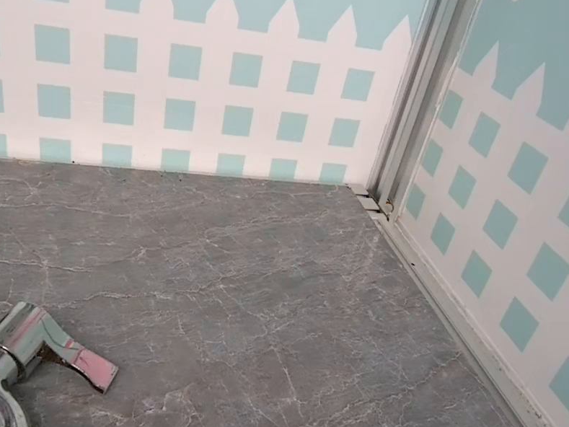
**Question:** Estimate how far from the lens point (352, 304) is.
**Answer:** 36.6 cm

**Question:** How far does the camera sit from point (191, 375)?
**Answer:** 27.4 cm

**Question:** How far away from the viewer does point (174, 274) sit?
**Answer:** 34.7 cm

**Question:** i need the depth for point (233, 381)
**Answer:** 27.8 cm

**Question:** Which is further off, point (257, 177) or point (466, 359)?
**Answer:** Point (257, 177)

